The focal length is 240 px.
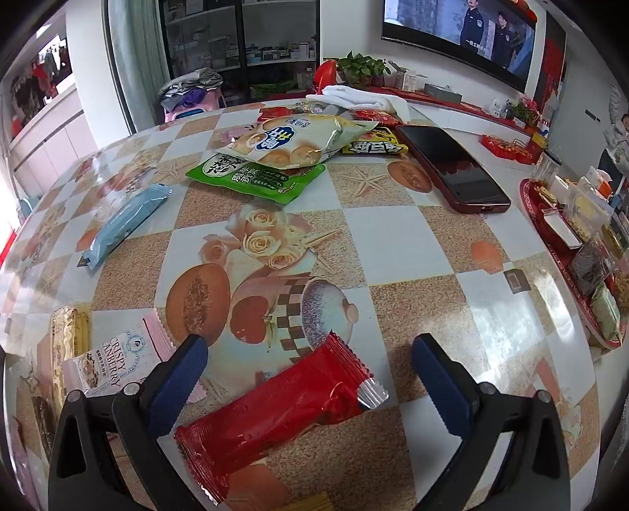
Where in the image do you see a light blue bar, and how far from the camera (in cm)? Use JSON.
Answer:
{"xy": [126, 224], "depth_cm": 14.9}

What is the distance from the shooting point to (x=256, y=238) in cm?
15.0

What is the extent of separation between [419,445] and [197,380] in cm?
10.5

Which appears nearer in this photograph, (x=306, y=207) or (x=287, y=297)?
(x=287, y=297)

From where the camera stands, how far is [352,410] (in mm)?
79

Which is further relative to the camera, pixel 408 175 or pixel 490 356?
pixel 408 175

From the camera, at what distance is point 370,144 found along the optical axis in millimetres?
207

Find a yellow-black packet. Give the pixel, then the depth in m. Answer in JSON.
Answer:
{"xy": [376, 146], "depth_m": 0.206}

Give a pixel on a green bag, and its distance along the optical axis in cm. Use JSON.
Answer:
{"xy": [256, 177], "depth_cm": 17.7}

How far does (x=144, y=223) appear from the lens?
164mm

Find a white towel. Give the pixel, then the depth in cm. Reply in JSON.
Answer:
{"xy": [358, 98], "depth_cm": 26.7}

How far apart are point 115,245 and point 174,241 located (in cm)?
5.8

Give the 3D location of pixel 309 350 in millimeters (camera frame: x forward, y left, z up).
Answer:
(109, 0, -38)

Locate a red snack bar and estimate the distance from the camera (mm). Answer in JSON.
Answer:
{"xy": [275, 413], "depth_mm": 77}

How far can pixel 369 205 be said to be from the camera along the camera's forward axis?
0.555 ft

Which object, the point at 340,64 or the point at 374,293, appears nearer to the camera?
the point at 374,293

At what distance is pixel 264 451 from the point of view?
72 mm

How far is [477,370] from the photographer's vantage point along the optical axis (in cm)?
9.7

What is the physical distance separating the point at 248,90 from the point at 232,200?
4.856ft

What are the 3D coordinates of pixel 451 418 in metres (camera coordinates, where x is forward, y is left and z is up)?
(0.062, -0.050, -0.052)

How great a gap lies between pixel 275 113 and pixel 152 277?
0.233 m

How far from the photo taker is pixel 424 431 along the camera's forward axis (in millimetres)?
83

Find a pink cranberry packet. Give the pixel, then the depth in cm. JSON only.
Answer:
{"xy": [114, 362], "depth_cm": 8.2}
